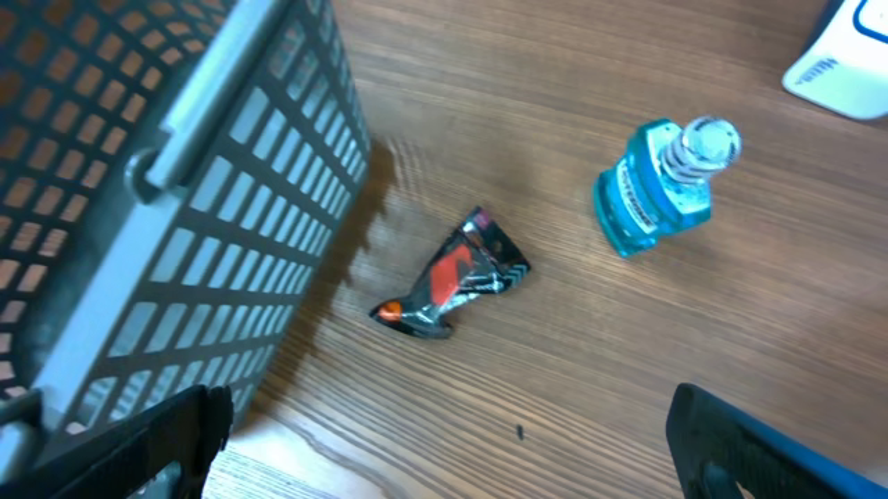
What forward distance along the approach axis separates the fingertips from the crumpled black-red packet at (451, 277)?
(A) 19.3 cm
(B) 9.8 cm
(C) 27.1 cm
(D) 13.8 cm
(C)
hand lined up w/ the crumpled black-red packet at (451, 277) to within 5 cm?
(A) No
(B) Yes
(A)
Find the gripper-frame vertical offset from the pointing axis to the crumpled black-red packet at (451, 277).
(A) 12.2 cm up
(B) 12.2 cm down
(B)
